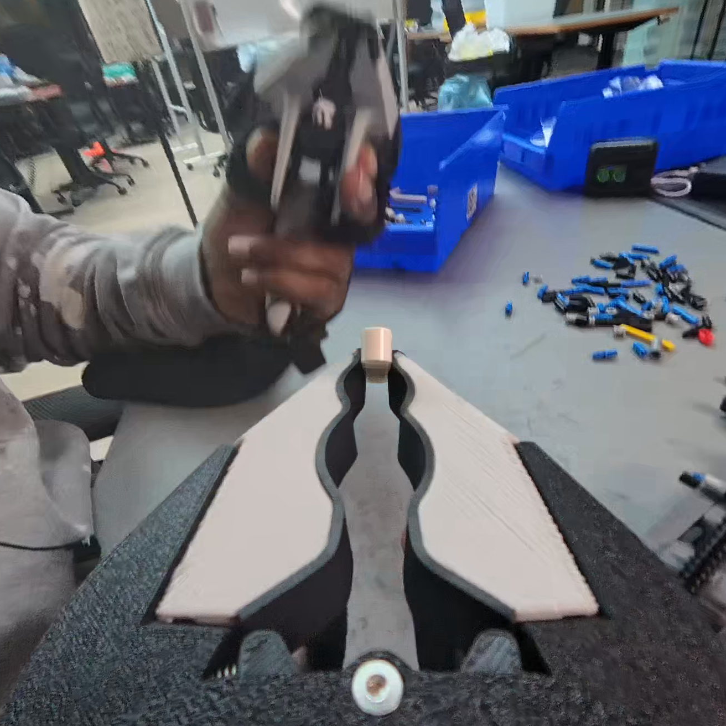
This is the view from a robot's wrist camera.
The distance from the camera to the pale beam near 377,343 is 4.7 in.
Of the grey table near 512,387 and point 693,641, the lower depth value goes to point 693,641.
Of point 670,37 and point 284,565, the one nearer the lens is point 284,565.
